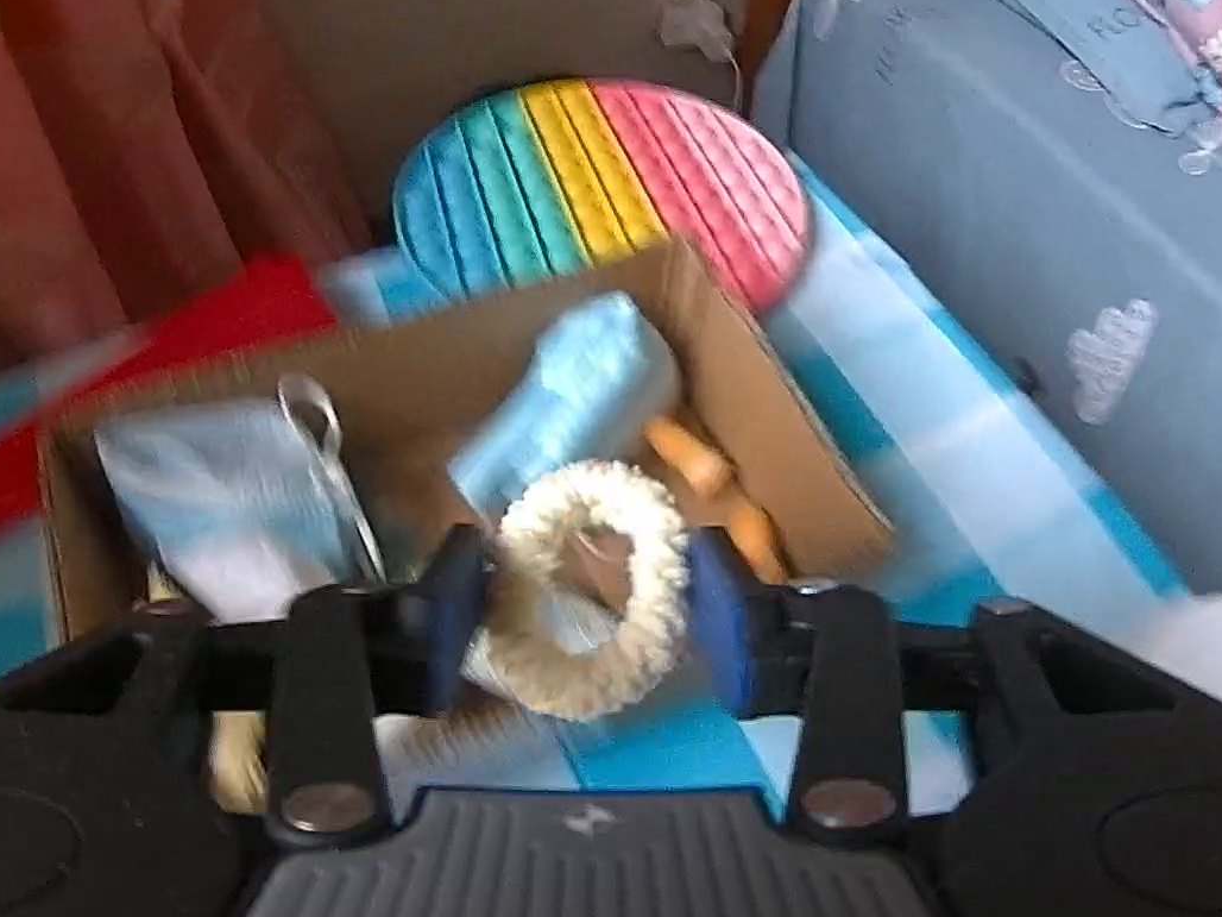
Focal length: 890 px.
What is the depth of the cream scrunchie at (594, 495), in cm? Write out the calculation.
Real span ≈ 4.6 cm
Edges: (571, 718), (608, 461)
Apparent span = √((608 - 571)² + (718 - 461)²) = 260 px
Depth = focal length · real span / apparent span = 890 · 4.6 / 260 = 15.7 cm
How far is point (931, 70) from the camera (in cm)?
79.7
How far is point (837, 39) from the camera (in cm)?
92.4
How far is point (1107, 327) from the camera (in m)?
0.67
